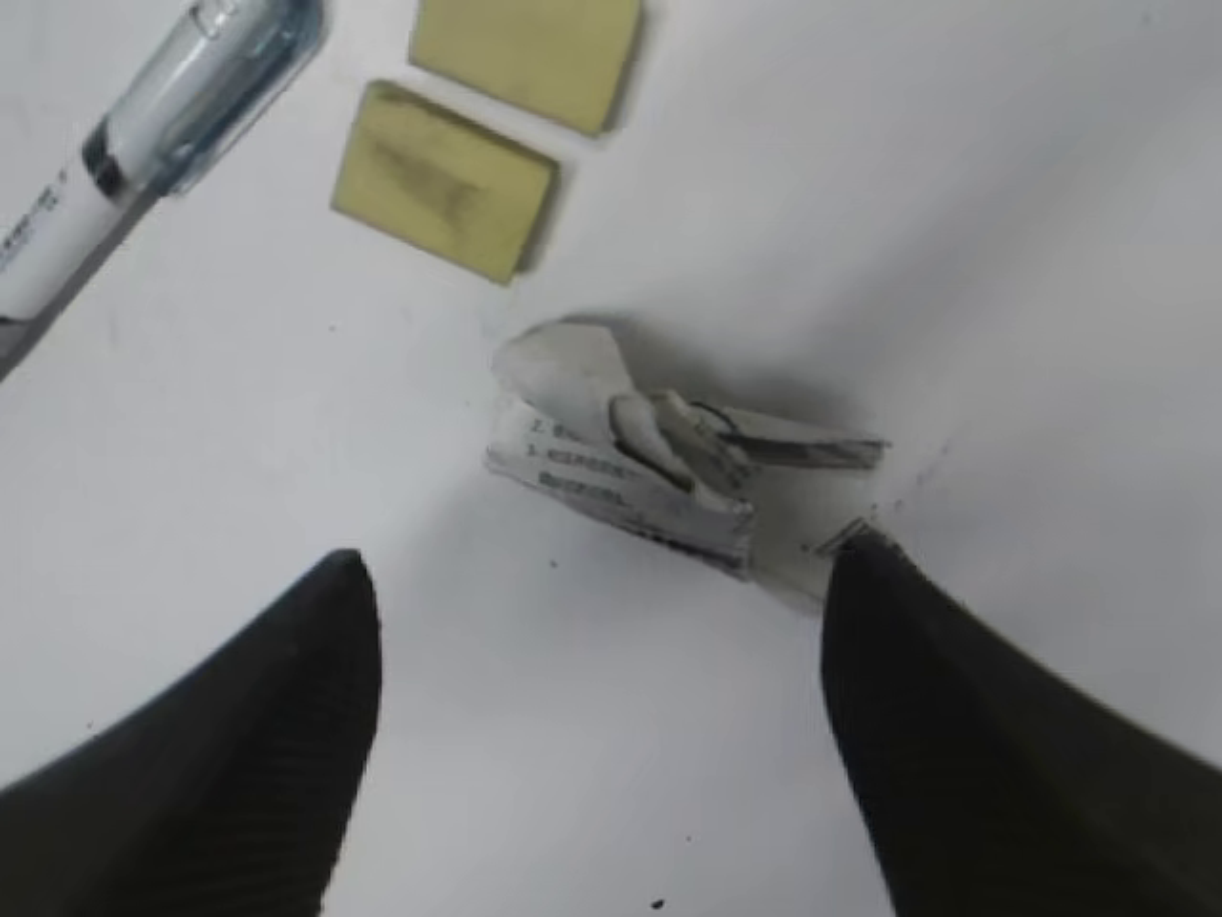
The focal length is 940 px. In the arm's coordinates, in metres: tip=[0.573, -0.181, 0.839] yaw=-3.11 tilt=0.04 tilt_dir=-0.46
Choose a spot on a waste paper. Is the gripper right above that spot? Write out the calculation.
Waste paper: pixel (657, 449)
Spot straight below the gripper: (610, 474)
Offset right in the image ≈ 0.007 m
Offset up in the image ≈ 0.013 m
Image right, in the arm's axes = (cos(yaw), sin(yaw)) = (cos(-3.11), sin(-3.11)) = (-1.000, -0.032)
Image up, in the arm's axes = (-sin(yaw), cos(yaw)) = (0.032, -1.000)
Move = offset right × image right + offset up × image up = 0.007 × (-1.000, -0.032) + 0.013 × (0.032, -1.000) = (-0.007, -0.013) m
Target = tip + move = (0.573, -0.181) + (-0.007, -0.013) = (0.566, -0.194) m
Distance to move = √((-0.007)² + (-0.013)²) = 0.015 m
Lined up (within 0.02 m)? 0.015 < 0.02, so yes
